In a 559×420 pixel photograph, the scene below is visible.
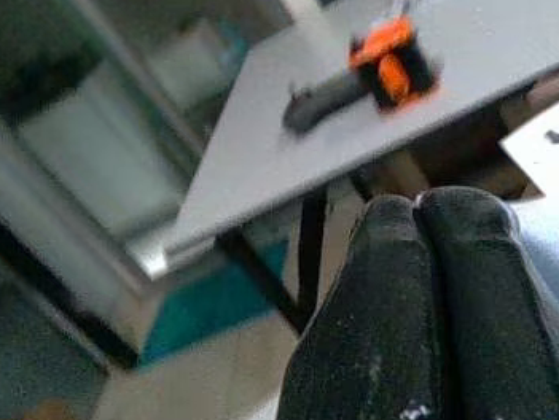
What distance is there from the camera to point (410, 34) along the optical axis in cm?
79.5

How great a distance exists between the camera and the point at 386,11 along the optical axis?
1.106 metres

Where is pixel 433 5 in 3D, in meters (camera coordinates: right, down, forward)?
(0.251, -0.334, 1.029)

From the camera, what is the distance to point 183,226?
3.028 ft

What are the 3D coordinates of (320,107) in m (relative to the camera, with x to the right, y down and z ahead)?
(0.059, -0.143, 0.913)

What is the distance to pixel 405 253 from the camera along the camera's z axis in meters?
0.072

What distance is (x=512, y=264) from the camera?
70 mm

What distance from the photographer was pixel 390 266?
0.230 ft

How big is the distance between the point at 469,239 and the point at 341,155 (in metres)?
0.752

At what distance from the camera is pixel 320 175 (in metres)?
0.818

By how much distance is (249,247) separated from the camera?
0.885 meters

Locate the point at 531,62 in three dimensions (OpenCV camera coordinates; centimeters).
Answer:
(30.2, -17.6, 74.5)

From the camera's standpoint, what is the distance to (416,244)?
75 mm
